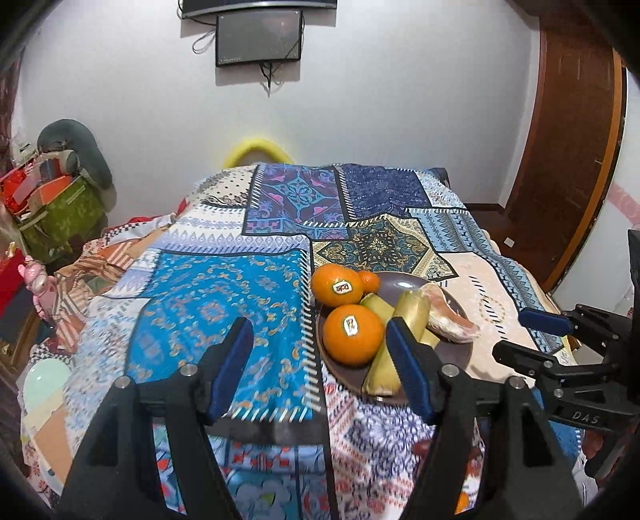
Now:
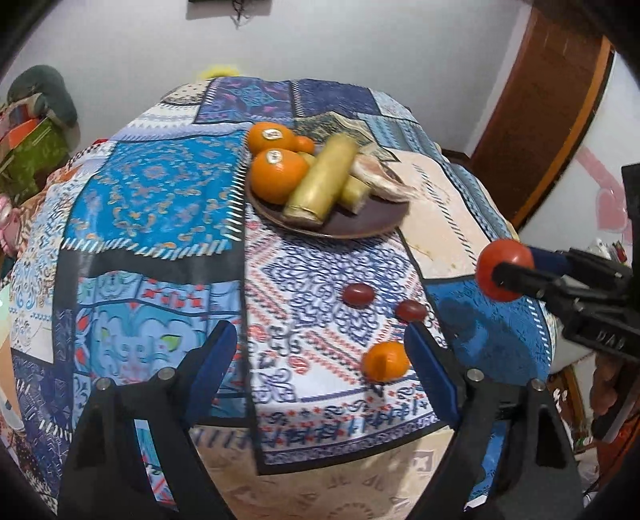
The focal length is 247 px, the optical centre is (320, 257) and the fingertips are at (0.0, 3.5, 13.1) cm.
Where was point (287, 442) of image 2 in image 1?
out of view
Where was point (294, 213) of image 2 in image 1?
[374, 390]
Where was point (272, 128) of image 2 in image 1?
[341, 277]
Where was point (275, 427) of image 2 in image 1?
out of view
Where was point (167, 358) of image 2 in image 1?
[268, 513]
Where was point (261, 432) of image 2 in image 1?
out of view
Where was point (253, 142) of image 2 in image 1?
[321, 293]
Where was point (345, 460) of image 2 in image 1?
out of view
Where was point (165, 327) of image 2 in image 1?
[259, 488]
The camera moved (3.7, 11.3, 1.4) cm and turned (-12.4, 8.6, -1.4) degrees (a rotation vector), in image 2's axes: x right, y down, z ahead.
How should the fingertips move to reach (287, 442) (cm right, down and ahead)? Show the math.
Match in image 1: out of view, so can't triangulate
Depth by eye ~ 12.4 cm
Right of the camera ~ -2.2 cm
Down from the camera ~ 11.8 cm
Offset = (right, down, depth) - fingertips = (-2.2, 11.8, 12.4) - (0.0, 3.5, 13.1) = (-2.2, 8.3, -0.7) cm
Is that point where the fingertips would close? no
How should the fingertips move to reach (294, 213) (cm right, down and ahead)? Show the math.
Match in image 1: (374, 390)
Lens distortion: too large to triangulate
Depth by eye ~ 20.6 cm
Right of the camera = (x - centre x) * depth / focal length = (294 - 320) * 20.6 / 247 = -2.2 cm
Down from the camera = (y - centre y) * depth / focal length = (213 - 257) * 20.6 / 247 = -3.7 cm
Offset = (right, down, depth) - fingertips = (-2.2, -3.7, 20.6) - (0.0, 3.5, 13.1) = (-2.2, -7.2, 7.5) cm
Is that point where the fingertips would close? no
